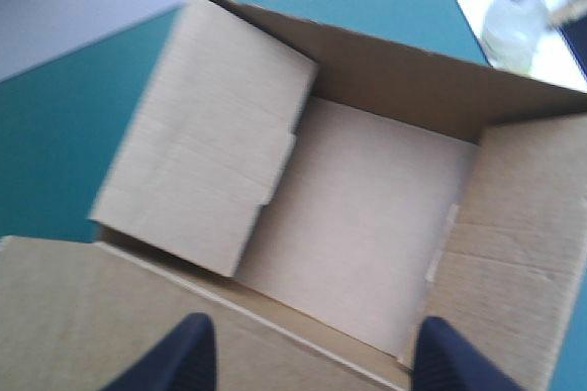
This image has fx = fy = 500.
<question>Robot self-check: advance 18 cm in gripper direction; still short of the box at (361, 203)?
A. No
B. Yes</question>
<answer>B</answer>
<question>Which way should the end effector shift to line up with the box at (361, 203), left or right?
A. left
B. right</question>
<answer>B</answer>
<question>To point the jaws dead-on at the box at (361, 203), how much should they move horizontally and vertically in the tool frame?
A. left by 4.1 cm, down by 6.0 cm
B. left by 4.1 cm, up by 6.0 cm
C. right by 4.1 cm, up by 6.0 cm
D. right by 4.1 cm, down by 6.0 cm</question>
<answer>D</answer>
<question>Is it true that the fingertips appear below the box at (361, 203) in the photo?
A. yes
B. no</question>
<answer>A</answer>
